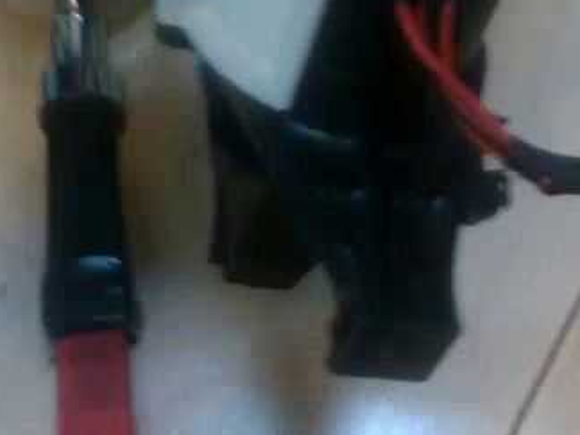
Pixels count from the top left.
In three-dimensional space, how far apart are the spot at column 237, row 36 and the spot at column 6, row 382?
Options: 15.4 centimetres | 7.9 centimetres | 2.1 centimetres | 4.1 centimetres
15.4 centimetres
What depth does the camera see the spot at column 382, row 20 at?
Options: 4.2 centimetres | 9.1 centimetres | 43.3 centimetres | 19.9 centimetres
19.9 centimetres
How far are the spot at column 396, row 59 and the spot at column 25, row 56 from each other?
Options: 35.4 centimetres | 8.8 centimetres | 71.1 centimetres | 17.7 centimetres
17.7 centimetres
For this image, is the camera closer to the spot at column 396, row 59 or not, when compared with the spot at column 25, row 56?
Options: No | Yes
Yes
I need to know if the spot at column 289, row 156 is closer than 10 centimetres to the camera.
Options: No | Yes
No
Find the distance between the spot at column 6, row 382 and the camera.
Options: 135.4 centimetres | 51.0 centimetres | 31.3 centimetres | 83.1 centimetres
31.3 centimetres
